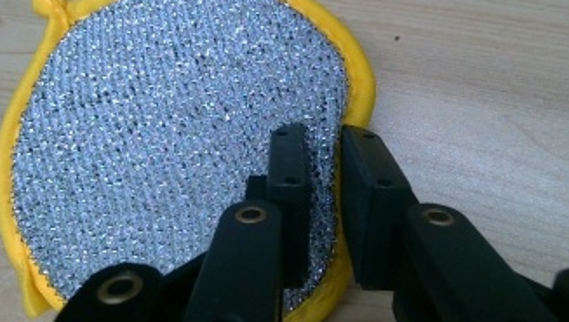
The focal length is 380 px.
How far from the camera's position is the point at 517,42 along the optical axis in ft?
0.411

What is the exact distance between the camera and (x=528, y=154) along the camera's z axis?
11.4 centimetres

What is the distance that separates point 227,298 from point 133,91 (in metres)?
0.079

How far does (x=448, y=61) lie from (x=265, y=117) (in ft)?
0.229

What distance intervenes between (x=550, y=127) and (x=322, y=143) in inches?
2.92

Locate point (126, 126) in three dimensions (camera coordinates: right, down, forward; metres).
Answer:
(-0.045, -0.010, 0.108)

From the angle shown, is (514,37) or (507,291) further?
(514,37)

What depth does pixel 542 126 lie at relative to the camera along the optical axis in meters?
0.116

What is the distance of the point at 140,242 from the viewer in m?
0.099

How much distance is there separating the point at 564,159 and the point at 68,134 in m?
0.148

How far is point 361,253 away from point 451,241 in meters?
0.021

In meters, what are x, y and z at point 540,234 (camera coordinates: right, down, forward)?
(0.074, 0.021, 0.108)

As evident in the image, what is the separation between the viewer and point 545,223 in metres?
0.108

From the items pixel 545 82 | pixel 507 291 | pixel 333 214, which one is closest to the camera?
pixel 507 291

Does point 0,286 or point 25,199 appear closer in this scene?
point 25,199

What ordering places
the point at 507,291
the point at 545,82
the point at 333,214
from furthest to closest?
the point at 545,82 > the point at 333,214 > the point at 507,291

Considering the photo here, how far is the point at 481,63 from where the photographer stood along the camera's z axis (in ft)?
0.412

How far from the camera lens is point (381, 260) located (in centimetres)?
8.0

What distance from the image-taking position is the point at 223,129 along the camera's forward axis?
10.5cm

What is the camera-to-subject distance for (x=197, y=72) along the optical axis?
0.111m

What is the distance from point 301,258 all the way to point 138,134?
0.059m

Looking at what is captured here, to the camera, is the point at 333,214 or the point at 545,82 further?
the point at 545,82

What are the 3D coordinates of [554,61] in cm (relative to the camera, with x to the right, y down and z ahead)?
(8.9, -3.3, 12.1)
